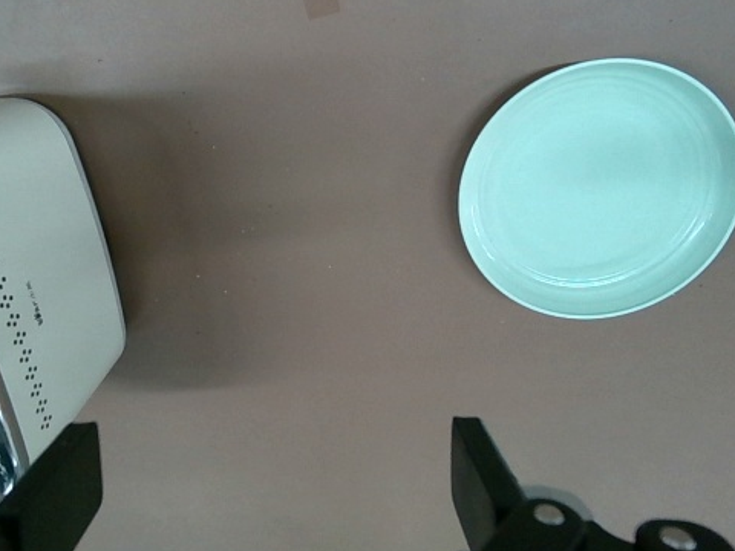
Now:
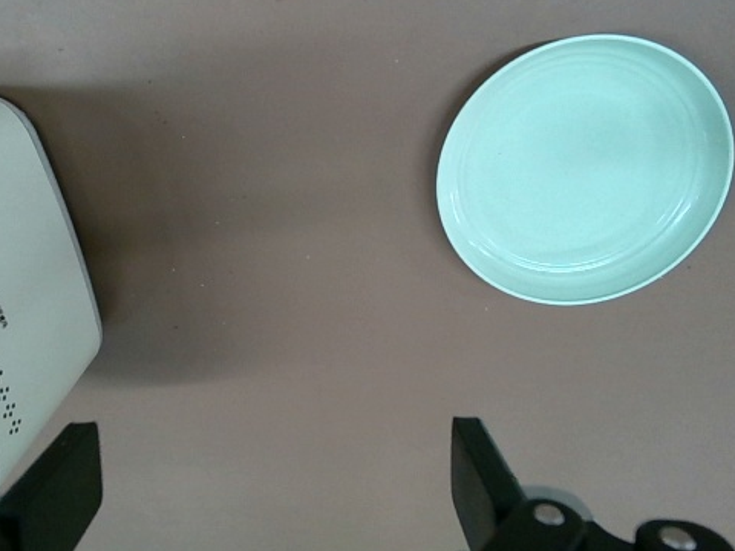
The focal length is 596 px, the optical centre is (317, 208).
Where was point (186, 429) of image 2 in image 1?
[202, 434]
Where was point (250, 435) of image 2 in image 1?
[265, 442]
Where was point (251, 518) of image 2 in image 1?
[263, 525]
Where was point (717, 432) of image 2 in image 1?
[727, 450]
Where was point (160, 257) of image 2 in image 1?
[185, 263]
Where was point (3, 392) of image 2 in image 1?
[37, 388]
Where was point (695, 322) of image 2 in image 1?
[707, 339]
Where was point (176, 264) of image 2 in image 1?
[201, 270]
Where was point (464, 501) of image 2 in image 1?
on the gripper
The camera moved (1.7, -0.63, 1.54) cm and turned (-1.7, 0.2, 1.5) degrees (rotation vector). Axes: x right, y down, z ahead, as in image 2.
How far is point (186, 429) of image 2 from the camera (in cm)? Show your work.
In image 1: (202, 434)
Lens distortion: small
With the camera's turn undone = (202, 434) rotated by (1.7, -0.2, -1.5) degrees = (207, 417)
Disparity in x = 207 - 186 = 21 px
Pixels from centre = 207 - 317 = -110 px
Depth = (focal length * move right - pixels from centre * move ahead) / disparity = (596 * 1.7 - (-110) * 1.54) / 21 = (1013.2 - (-169.4)) / 21 = 1182.6 / 21 = 56.3 cm
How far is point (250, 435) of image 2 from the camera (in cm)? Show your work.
In image 1: (265, 442)
Lens distortion: small
With the camera's turn undone = (265, 442) rotated by (1.7, -0.2, -1.5) degrees = (269, 423)
Disparity in x = 269 - 250 = 19 px
Pixels from centre = 269 - 317 = -48 px
Depth = (focal length * move right - pixels from centre * move ahead) / disparity = (596 * 1.7 - (-48) * 1.54) / 19 = (1013.2 - (-73.92)) / 19 = 1087.12 / 19 = 57.2 cm
